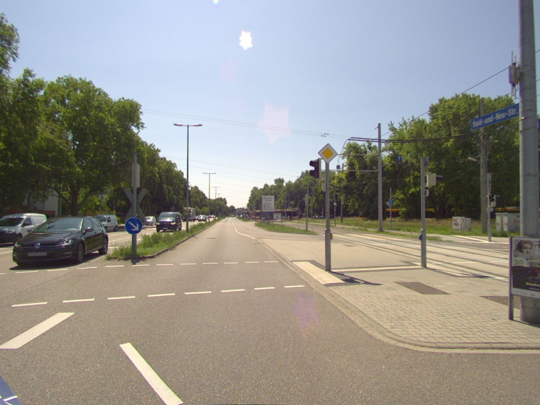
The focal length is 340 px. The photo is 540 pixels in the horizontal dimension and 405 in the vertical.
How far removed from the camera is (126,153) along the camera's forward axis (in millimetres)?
43355

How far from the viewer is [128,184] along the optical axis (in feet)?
170

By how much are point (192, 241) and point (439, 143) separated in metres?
42.1

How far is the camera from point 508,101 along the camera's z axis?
18.8ft

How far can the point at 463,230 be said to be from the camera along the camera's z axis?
2898 centimetres

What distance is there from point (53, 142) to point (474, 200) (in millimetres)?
54530

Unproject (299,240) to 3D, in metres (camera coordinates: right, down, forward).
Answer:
(1.85, 2.37, 21.52)

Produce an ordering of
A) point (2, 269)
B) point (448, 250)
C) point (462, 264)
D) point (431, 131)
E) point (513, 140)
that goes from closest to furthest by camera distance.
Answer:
point (2, 269) < point (462, 264) < point (448, 250) < point (513, 140) < point (431, 131)

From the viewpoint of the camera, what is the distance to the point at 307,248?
53.3 ft

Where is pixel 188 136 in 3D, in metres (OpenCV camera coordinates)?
(-6.70, -5.23, 27.09)

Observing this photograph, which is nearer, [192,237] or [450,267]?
[450,267]

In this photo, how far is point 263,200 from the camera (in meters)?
51.1

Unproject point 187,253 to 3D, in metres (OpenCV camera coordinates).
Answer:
(-3.26, 1.96, 13.04)

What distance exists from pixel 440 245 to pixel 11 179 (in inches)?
1324

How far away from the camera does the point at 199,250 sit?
14533 millimetres

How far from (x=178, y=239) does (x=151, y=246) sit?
4.88m

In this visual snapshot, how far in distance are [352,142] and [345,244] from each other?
36.1 meters

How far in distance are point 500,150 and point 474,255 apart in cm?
3605

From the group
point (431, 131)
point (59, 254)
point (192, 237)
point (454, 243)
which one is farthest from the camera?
point (431, 131)

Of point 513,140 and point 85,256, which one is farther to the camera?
point 513,140

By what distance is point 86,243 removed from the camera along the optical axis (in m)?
10.7

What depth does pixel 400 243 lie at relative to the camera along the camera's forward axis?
69.0ft
